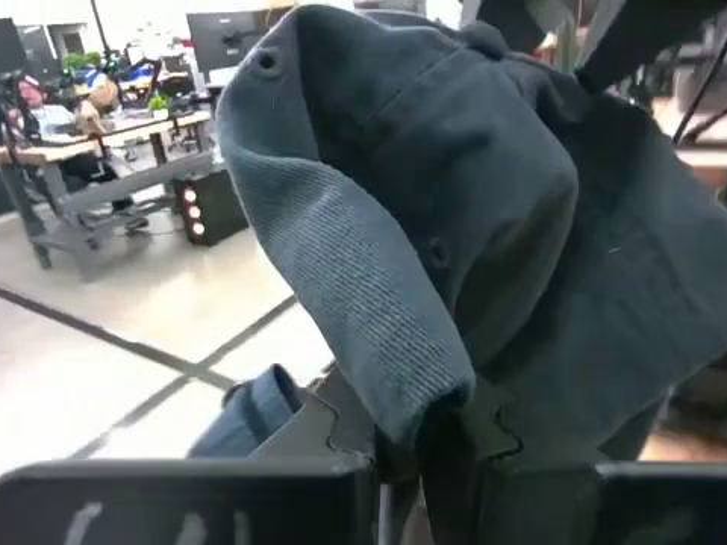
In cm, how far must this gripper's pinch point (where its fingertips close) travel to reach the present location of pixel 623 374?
7.3

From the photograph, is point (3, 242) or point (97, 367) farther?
point (3, 242)

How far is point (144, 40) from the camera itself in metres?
3.907

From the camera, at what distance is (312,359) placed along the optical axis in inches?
84.54

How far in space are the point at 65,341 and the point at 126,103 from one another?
1799 millimetres

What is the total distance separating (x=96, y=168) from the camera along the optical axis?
3452 millimetres

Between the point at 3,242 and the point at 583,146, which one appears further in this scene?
the point at 3,242

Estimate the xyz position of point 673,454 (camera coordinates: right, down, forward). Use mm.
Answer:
(289, 170, 454)

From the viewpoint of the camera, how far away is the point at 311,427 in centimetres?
6.4

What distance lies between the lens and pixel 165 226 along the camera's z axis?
4.032 m

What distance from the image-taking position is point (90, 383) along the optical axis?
2145 mm

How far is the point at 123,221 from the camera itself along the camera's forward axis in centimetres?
357.2

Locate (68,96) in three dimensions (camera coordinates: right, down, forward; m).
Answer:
(-1.898, -1.137, 3.117)

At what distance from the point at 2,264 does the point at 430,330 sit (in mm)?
4536

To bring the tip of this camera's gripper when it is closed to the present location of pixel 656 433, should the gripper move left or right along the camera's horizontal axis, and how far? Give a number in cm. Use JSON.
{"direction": "right", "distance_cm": 28.0}

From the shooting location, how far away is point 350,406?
7.2 centimetres

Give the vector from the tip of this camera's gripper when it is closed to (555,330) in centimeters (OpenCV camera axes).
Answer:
(4.7, -0.3, 3.4)

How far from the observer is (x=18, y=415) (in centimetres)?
199.3

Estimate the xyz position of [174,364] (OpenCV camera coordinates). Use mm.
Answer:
(-863, 420, 2226)

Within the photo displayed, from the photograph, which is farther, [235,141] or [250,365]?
[250,365]

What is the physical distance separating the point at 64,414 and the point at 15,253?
2545mm

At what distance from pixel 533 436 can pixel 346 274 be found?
40 millimetres

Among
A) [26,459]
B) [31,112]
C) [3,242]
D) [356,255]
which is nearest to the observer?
[356,255]

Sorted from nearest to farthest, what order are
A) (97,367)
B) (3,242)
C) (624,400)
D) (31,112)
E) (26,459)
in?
(624,400), (26,459), (97,367), (31,112), (3,242)

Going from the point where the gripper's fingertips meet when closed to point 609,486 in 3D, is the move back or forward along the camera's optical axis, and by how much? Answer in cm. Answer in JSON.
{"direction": "back", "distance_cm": 7.3}

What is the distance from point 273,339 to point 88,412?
2.691 feet

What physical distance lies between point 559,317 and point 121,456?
1.931m
